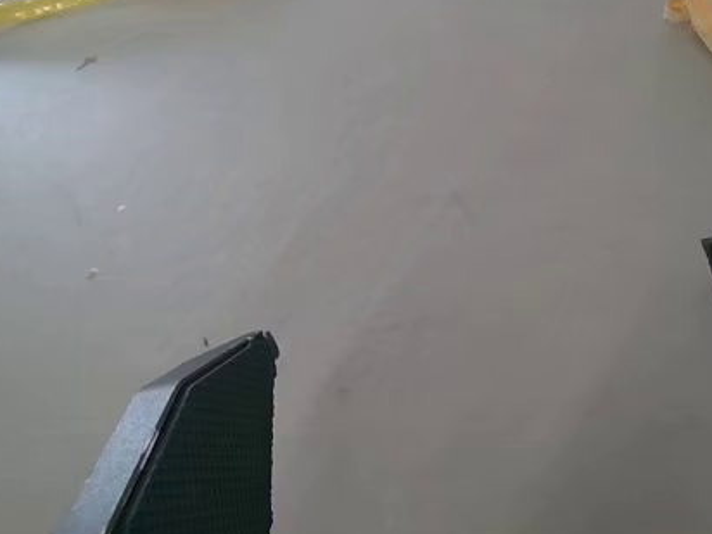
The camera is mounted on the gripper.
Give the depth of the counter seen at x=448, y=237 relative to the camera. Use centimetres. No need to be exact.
16
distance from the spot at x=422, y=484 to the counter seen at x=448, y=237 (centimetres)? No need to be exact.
6
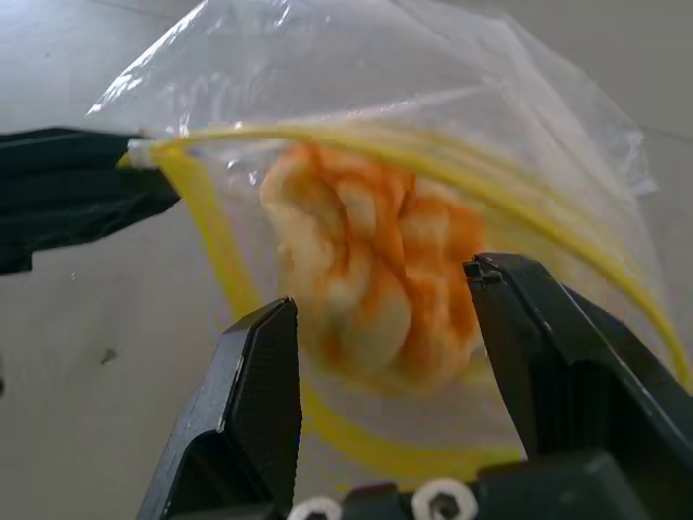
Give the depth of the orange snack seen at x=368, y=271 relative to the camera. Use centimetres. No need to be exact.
10
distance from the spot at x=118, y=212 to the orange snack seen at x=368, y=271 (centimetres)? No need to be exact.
8
